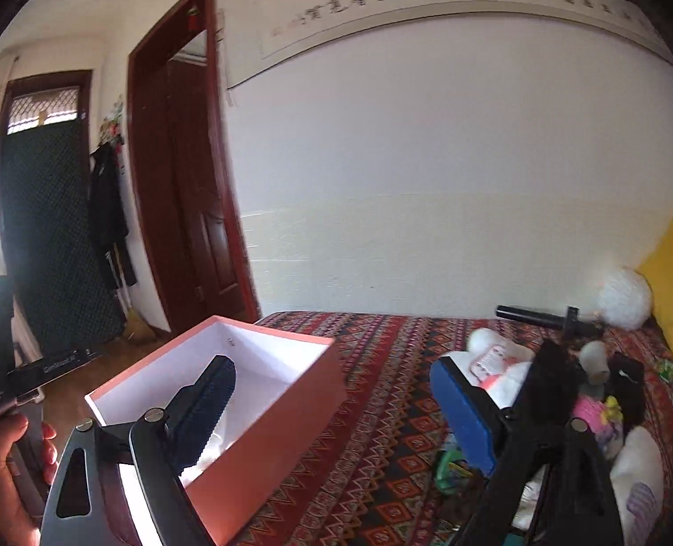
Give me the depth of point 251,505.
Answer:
22.7 cm.
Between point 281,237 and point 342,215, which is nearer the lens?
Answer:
Point 342,215.
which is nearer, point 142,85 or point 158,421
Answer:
Point 158,421.
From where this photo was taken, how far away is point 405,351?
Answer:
53.3 cm.
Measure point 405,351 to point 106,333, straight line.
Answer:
234.1 cm.
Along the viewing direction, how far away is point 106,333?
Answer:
162.4 cm.
